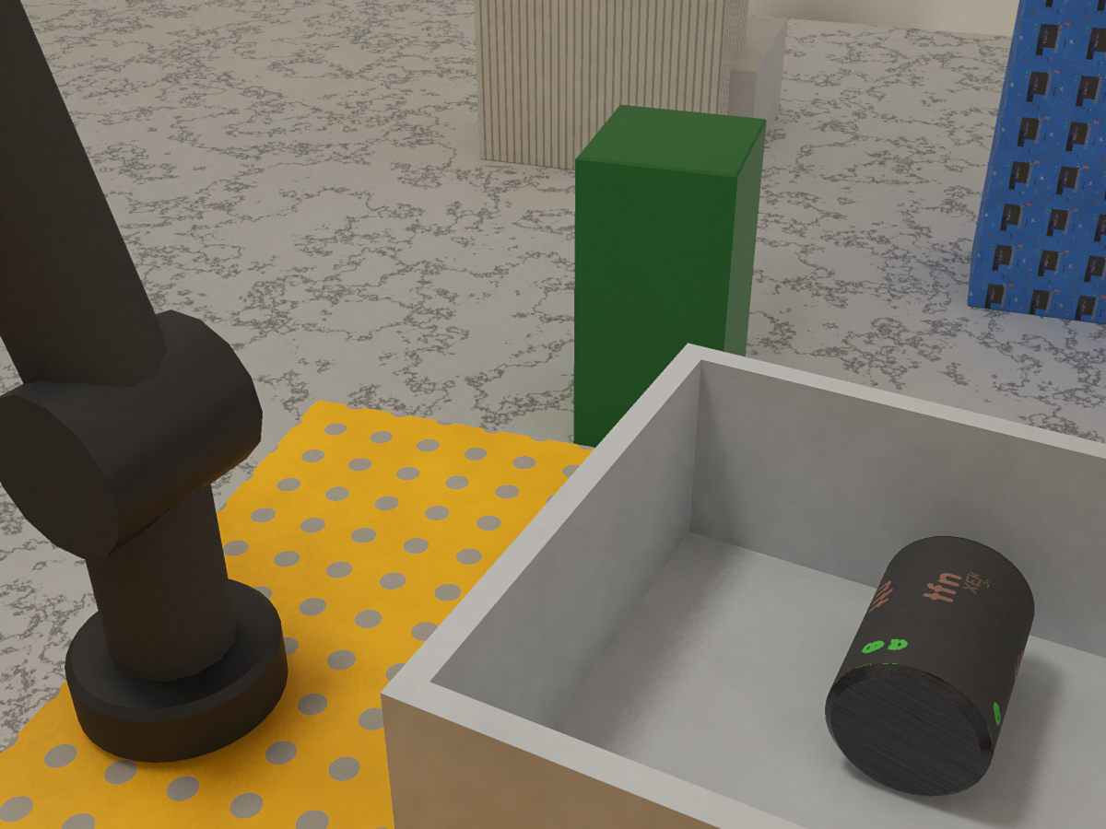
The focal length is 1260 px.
The can at column 933, row 667 sits 0.54 m from the camera.
Between pixel column 1037, row 102 and pixel column 602, row 556, the one that lies farther from the camera is pixel column 1037, row 102.
Pixel column 951, row 624 has a depth from the camera of 0.57 m.
Looking at pixel column 354, row 51 and pixel column 608, row 379, what sits nearer the lens is pixel column 608, row 379.
Measured in 3D, the distance from pixel column 1037, row 254 to the can at column 933, row 667 is 2.35 m.
The scene depth at pixel column 1037, row 254 is 2.69 m.
